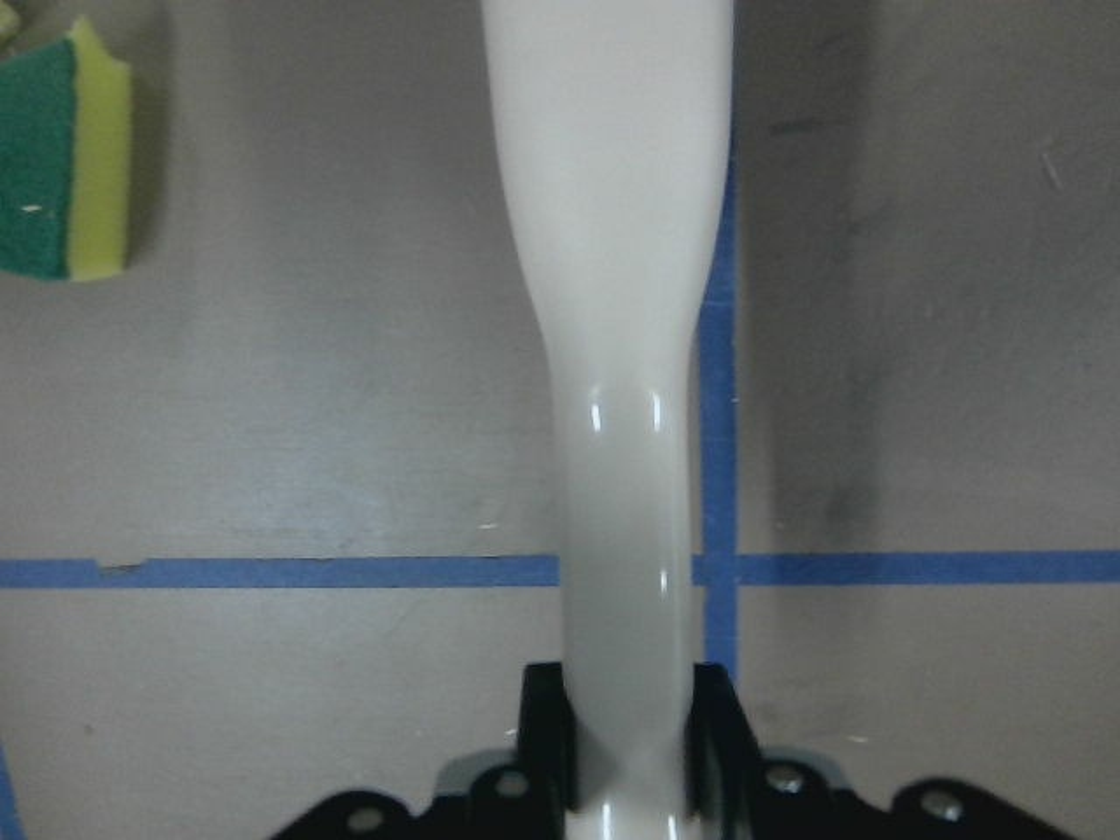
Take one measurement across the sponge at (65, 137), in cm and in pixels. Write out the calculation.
Real span ≈ 5.6 cm
Opposite edges: (65, 39), (65, 279)
Span in pixels = 279 - 39 = 240 px
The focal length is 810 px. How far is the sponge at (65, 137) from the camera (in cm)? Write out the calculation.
Distance from the camera = focal length × real span / span in pixels = 810 × 5.6 / 240 = 18.9 cm
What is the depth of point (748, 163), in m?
0.197
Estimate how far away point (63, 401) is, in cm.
23.0
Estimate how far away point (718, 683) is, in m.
0.147
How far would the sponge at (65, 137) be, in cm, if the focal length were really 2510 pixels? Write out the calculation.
Distance from the camera = focal length × real span / span in pixels = 2510 × 5.6 / 240 = 58.6 cm
